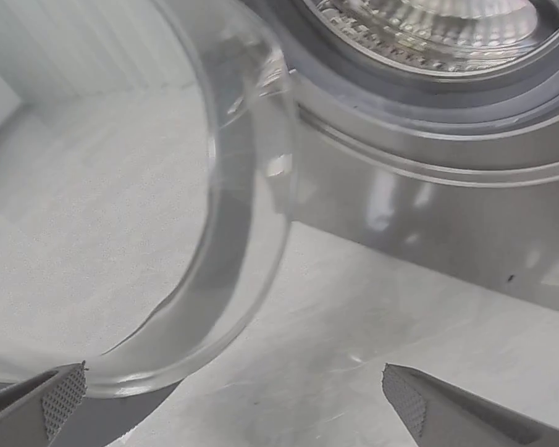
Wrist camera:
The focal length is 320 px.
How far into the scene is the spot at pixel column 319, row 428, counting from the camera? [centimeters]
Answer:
44cm.
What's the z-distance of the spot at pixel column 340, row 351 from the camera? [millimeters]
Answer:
505mm.
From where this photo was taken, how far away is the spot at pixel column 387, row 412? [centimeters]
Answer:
43cm.
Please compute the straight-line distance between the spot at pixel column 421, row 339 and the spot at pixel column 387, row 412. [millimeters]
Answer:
119mm.
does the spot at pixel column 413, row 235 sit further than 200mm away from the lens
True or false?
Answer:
True.
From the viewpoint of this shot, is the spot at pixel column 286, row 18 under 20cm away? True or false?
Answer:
False.
